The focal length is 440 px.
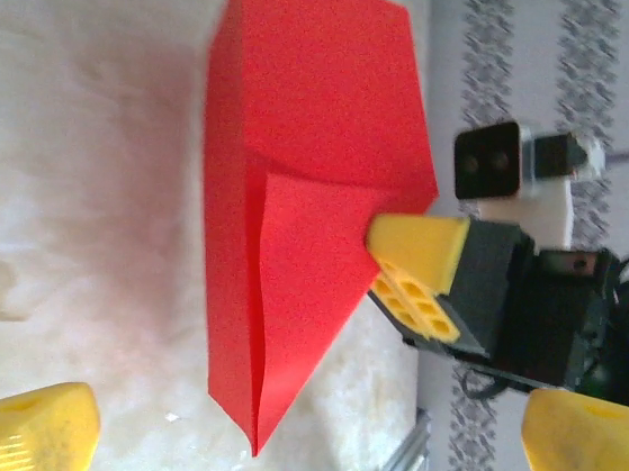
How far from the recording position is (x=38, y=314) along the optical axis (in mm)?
181

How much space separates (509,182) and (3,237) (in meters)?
0.231

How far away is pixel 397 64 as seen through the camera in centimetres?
20.8

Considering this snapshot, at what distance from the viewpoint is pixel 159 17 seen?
232 millimetres

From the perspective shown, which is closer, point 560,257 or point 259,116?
point 259,116

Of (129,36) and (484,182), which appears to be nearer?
(129,36)

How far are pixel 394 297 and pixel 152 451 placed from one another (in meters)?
0.156

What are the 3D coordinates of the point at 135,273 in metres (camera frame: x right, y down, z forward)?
(-0.091, 0.019, 0.222)

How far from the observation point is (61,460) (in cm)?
8.0

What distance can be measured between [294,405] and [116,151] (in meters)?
0.247

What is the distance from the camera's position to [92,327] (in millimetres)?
202

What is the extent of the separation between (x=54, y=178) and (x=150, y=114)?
63mm

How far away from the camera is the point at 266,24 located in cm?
17.3

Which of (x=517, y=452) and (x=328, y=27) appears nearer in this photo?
(x=328, y=27)

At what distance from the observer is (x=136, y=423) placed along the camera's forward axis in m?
0.225

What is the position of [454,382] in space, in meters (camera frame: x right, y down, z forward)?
(0.225, 0.238, 0.709)

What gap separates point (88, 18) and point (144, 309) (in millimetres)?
140

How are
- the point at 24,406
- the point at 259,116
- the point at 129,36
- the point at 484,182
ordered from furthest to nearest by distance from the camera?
the point at 484,182, the point at 129,36, the point at 259,116, the point at 24,406

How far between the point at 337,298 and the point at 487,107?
0.615 metres

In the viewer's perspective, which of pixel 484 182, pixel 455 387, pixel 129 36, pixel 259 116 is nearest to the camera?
pixel 259 116

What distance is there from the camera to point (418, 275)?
17.3cm

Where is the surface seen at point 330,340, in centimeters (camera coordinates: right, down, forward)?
(0.6, 4.0, 17.0)

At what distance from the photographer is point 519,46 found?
0.667m
